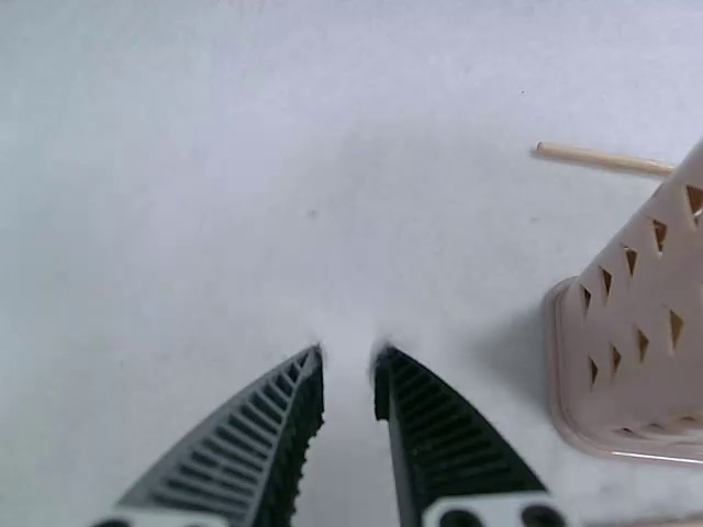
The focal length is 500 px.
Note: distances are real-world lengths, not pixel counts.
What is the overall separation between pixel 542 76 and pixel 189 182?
0.180 meters

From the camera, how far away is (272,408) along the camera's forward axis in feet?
0.357

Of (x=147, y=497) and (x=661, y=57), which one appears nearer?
(x=147, y=497)

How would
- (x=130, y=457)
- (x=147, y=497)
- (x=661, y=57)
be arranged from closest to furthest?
1. (x=147, y=497)
2. (x=130, y=457)
3. (x=661, y=57)

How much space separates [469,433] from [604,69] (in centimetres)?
22.9

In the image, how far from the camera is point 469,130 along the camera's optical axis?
0.786 ft

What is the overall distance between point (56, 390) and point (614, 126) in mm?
271

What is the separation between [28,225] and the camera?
0.716 ft

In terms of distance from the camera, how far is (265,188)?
0.228m

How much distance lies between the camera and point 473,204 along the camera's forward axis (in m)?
0.227

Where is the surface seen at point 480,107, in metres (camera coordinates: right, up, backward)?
(0.068, 0.073, -0.244)

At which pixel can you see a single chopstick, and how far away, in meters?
[604, 159], 0.234 meters

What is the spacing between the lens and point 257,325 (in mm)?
207

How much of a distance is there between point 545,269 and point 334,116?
12.0cm

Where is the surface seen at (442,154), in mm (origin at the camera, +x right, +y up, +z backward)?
(48, 48, -235)

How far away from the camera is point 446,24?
0.863 feet

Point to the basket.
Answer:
(637, 331)

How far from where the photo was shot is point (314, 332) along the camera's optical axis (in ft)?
0.677

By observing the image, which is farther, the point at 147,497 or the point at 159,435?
the point at 159,435
